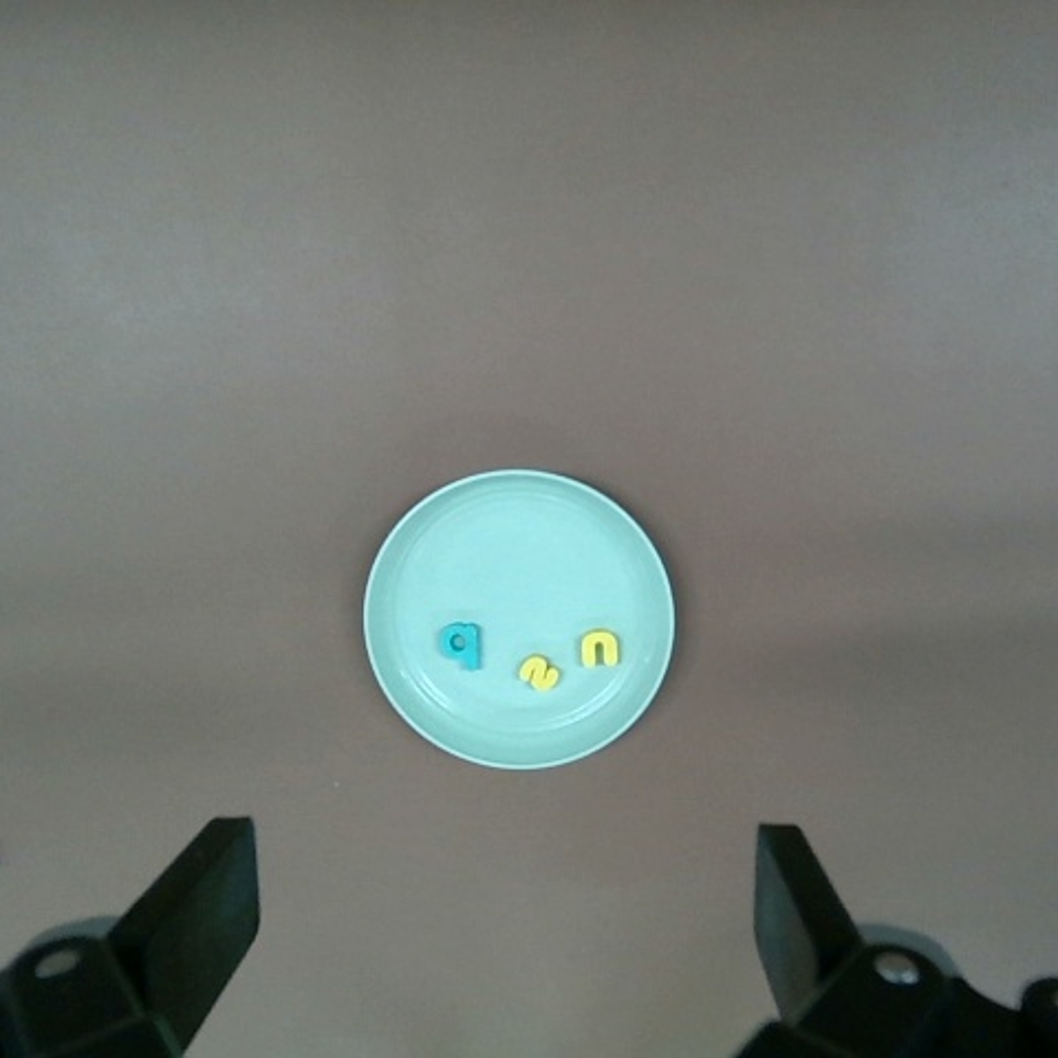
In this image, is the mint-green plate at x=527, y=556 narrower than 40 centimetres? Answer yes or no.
yes
